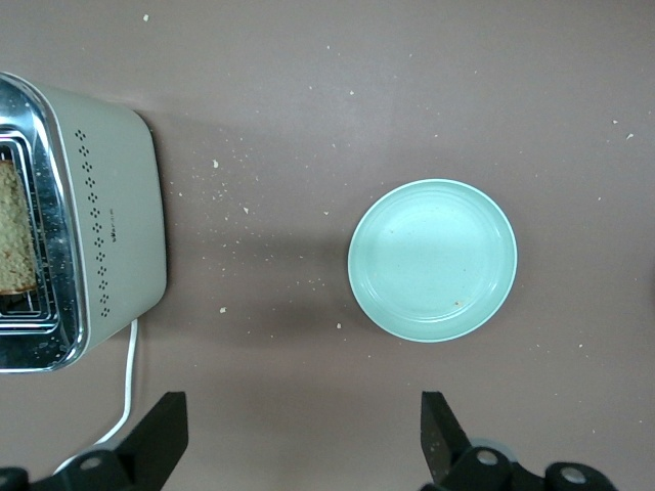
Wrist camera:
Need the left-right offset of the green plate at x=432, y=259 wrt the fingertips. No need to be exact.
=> 135 millimetres right
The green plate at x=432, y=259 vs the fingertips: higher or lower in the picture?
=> higher
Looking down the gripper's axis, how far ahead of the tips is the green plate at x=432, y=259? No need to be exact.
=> 329 millimetres
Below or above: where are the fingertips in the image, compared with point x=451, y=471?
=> above
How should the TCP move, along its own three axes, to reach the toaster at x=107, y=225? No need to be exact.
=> 196 millimetres left, 67 millimetres up, 205 millimetres forward
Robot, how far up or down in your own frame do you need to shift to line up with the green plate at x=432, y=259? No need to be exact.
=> 22 millimetres up
